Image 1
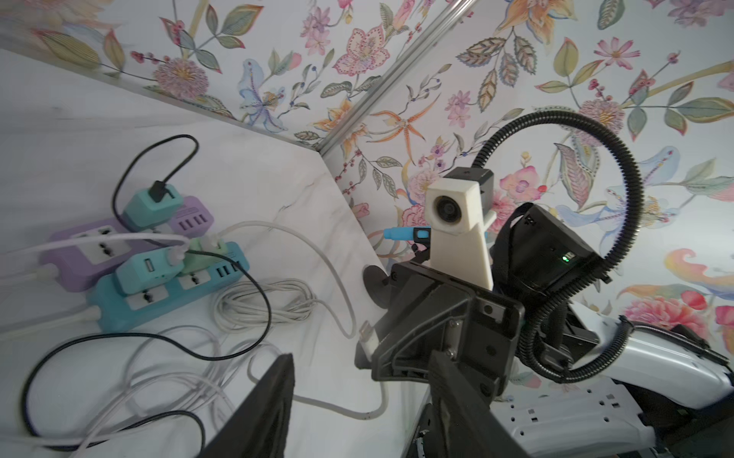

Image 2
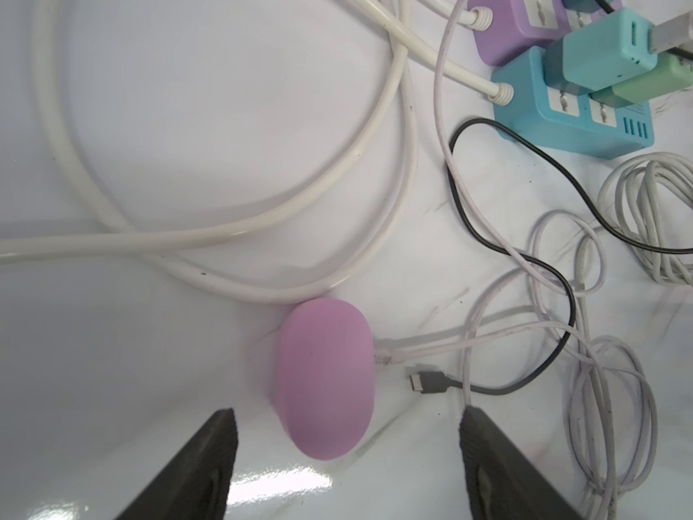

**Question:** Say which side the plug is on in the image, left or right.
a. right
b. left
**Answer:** a

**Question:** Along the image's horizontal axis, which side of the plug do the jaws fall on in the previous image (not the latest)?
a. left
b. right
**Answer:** b

